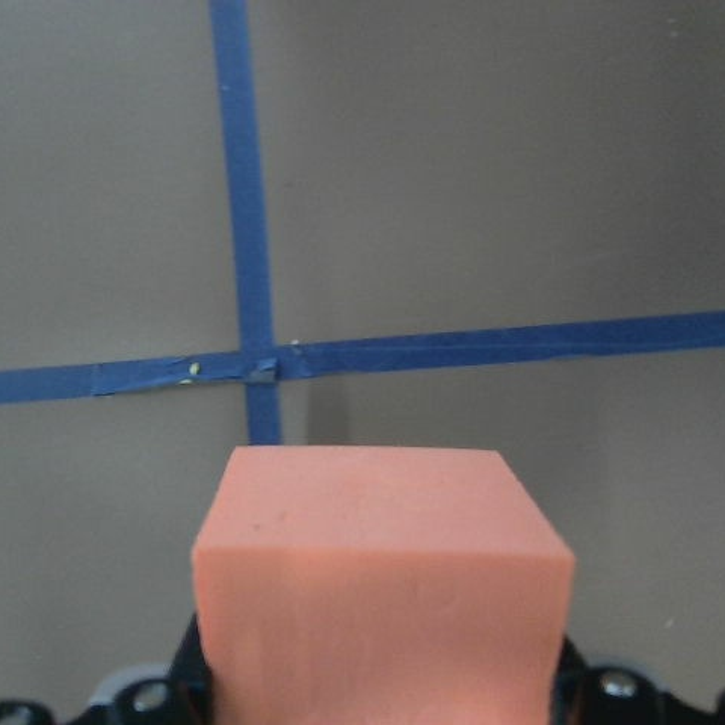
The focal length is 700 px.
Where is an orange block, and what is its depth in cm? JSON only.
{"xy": [379, 585], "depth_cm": 11.4}
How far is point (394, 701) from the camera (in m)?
0.118
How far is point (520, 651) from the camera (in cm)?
11.7
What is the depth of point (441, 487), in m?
0.145
